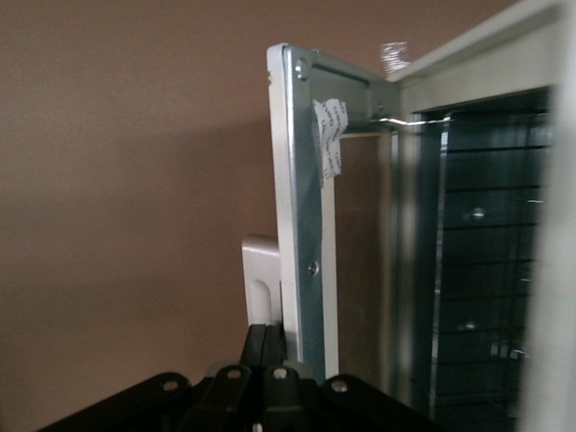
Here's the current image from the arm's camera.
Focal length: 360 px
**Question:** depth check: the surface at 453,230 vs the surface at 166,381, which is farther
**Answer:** surface at 453,230

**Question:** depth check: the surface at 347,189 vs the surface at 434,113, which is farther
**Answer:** surface at 347,189

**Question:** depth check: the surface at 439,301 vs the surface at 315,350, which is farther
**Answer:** surface at 439,301

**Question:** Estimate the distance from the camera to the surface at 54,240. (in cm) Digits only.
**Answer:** 29.9

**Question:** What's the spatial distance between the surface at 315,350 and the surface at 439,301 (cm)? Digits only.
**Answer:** 14.5

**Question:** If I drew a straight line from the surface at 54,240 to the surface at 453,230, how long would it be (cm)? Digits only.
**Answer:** 31.3

